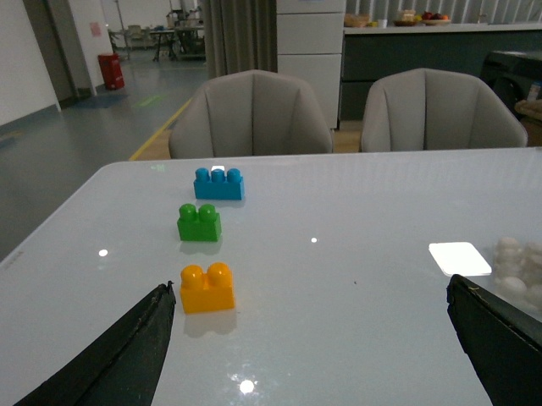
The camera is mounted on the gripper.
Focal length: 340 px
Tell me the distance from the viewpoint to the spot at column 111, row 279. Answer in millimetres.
484 millimeters.
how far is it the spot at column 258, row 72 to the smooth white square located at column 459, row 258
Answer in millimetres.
773 millimeters.
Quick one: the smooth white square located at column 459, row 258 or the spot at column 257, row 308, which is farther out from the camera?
The smooth white square located at column 459, row 258.
